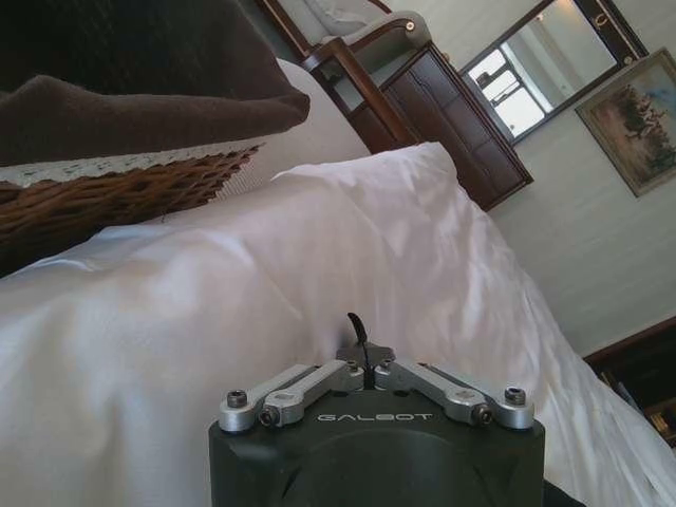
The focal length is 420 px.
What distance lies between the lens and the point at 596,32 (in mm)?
2739

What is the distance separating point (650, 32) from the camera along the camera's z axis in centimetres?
269.7

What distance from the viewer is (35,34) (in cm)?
41.1

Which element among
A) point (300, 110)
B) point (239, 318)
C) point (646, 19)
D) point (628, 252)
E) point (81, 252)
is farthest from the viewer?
point (628, 252)

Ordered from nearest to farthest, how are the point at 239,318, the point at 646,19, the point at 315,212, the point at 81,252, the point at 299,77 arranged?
1. the point at 239,318
2. the point at 81,252
3. the point at 315,212
4. the point at 299,77
5. the point at 646,19

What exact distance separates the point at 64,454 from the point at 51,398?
0.048 ft

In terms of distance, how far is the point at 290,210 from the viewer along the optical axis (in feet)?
0.863

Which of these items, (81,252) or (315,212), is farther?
(315,212)

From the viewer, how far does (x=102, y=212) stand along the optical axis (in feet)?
0.832

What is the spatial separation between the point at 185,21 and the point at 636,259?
142.27 inches

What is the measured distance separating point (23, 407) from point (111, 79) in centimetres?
40.2

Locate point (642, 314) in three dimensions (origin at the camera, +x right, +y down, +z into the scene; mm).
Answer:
(2335, 433, 3188)

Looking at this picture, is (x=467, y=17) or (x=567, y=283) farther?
(x=567, y=283)

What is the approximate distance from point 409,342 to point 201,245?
0.704ft

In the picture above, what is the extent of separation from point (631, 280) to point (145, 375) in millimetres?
3783

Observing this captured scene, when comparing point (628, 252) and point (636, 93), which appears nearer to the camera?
point (636, 93)

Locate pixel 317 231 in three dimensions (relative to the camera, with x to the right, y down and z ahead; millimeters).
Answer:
(-15, -17, 269)

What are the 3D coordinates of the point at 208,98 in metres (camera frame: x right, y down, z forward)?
(-0.077, -0.093, 0.242)

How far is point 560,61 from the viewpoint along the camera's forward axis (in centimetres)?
285.1

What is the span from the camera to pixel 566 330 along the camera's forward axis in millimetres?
3384

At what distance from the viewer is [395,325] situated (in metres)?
0.323

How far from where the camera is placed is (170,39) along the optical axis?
1.236 ft

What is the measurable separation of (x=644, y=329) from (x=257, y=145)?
3.806 metres
